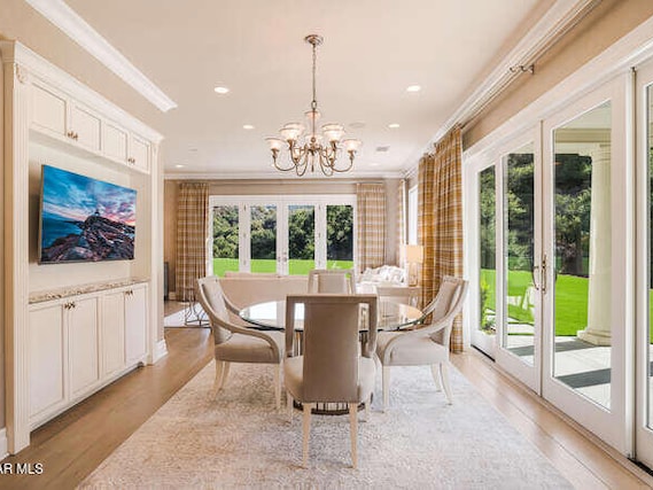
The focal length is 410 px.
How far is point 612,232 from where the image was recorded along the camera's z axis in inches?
96.2

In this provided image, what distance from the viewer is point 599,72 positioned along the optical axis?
2392 mm

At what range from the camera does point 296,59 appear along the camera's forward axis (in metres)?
3.41

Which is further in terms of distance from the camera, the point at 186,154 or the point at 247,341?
the point at 186,154

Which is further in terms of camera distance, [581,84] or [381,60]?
[381,60]

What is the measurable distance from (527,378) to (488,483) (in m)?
1.64

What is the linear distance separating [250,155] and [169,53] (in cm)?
391

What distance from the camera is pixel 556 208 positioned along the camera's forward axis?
10.1 feet

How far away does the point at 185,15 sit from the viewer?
2751 millimetres

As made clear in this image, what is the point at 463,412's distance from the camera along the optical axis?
2980 millimetres

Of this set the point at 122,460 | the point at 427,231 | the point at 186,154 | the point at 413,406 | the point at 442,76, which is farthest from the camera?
the point at 186,154

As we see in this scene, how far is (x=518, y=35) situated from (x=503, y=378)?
9.38ft

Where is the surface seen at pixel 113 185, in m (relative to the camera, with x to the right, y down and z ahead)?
(-1.86, -0.52, 3.59)

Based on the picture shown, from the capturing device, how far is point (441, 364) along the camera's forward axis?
3136 mm

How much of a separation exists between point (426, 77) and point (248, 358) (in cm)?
290

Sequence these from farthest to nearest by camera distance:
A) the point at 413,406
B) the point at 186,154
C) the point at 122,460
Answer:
the point at 186,154 → the point at 413,406 → the point at 122,460

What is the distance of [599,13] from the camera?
2.37m

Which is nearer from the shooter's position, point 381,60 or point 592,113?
point 592,113

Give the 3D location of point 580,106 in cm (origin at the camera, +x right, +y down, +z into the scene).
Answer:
(169, -93, 276)

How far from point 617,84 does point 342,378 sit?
2292mm

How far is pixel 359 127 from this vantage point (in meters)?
5.45

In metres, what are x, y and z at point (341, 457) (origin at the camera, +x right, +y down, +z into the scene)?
(0.09, 1.21, 2.35)

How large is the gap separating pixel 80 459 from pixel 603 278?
129 inches
